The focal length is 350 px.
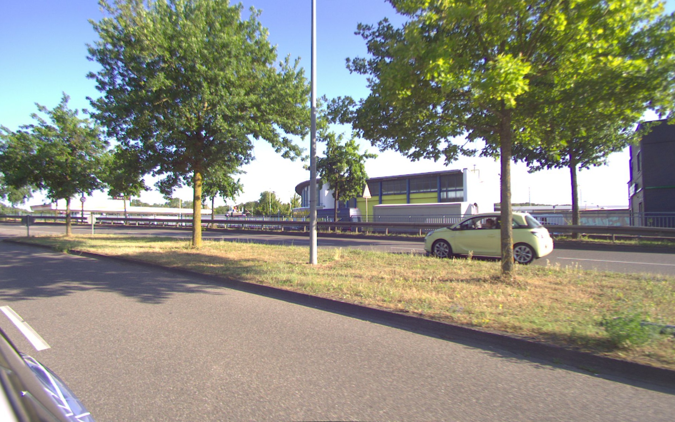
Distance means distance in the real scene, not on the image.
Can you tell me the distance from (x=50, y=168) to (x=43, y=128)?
7.54ft

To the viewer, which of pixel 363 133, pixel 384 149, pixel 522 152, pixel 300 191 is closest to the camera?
pixel 363 133

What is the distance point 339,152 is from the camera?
2233cm

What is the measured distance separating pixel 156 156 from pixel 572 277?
1529 cm

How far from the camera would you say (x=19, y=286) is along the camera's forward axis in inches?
299

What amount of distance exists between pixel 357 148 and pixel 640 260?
46.8 ft

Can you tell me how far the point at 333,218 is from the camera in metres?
22.1

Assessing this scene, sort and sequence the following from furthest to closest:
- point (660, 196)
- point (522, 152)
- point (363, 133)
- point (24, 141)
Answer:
point (660, 196), point (24, 141), point (522, 152), point (363, 133)

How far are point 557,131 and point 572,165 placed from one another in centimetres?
950

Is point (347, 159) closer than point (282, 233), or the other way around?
point (347, 159)

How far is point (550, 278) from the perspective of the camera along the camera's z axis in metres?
6.85

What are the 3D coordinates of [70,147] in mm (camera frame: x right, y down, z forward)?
(-14945, -3442, 20037)

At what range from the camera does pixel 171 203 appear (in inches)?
604

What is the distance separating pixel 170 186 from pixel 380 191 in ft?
80.9

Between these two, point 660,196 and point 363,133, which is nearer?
point 363,133

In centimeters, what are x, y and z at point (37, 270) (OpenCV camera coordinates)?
(-831, 166, 988)

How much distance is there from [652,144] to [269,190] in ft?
133

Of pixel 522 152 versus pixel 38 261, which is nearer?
pixel 38 261

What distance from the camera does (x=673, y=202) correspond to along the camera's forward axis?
20165 mm

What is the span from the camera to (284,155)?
12.3 metres

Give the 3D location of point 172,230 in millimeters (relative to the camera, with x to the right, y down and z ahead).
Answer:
(-13407, 1694, 29488)

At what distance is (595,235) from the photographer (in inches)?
342

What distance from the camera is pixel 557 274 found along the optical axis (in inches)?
280
